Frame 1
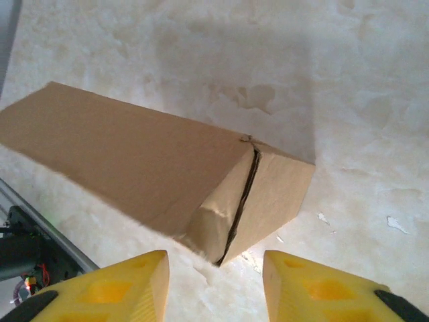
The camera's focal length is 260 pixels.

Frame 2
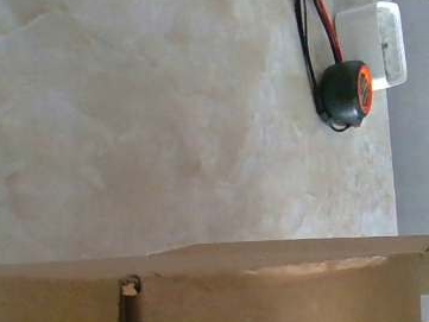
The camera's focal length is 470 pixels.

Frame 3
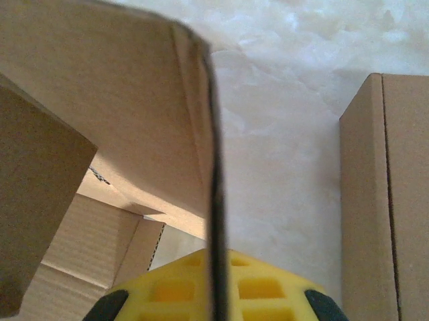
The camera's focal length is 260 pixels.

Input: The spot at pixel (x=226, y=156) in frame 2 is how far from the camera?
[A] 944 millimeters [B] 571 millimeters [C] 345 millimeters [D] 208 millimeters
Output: [C] 345 millimeters
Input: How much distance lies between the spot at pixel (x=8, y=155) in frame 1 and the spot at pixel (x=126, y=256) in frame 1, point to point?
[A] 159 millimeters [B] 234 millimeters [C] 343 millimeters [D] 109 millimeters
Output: [C] 343 millimeters
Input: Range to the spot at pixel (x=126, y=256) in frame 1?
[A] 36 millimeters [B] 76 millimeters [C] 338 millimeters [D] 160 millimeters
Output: [C] 338 millimeters
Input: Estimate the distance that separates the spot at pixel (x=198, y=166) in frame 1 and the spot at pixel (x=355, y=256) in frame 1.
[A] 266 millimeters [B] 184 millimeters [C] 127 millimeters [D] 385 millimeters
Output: [B] 184 millimeters
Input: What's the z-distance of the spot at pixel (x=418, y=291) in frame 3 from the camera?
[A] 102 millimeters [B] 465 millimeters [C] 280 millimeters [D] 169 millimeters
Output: [A] 102 millimeters
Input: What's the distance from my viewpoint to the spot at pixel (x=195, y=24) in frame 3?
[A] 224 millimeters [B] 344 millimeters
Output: [A] 224 millimeters
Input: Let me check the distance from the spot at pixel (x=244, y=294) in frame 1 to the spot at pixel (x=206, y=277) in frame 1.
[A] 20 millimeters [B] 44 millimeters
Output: [B] 44 millimeters
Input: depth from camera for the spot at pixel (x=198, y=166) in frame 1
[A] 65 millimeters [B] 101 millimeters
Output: [B] 101 millimeters
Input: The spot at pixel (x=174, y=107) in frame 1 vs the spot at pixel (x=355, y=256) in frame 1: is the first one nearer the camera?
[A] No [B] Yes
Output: [A] No
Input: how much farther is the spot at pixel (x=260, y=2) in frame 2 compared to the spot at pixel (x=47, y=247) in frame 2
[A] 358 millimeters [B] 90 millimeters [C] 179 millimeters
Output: [C] 179 millimeters
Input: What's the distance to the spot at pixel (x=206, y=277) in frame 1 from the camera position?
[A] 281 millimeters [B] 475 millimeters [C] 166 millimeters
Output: [A] 281 millimeters
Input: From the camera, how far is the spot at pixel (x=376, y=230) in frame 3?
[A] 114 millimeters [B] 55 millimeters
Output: [A] 114 millimeters
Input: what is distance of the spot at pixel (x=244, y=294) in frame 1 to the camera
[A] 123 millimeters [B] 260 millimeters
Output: [B] 260 millimeters
